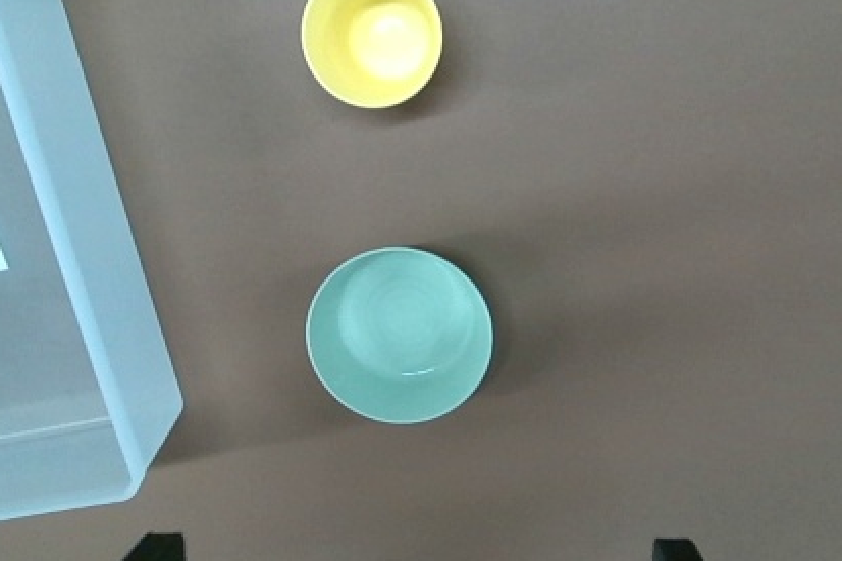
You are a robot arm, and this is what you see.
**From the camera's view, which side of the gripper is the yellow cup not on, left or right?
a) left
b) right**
b) right

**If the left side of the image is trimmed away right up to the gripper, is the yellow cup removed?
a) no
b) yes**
b) yes

